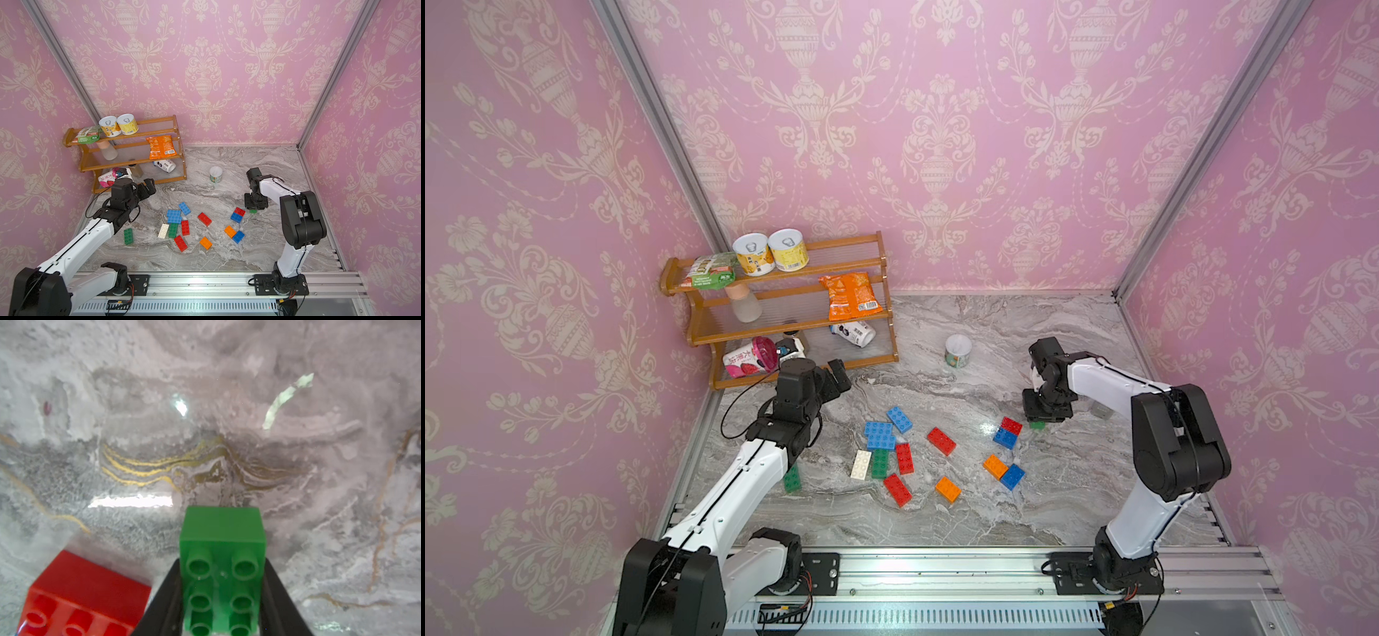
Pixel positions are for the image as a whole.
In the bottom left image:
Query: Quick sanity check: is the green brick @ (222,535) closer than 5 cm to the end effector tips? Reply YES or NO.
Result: YES
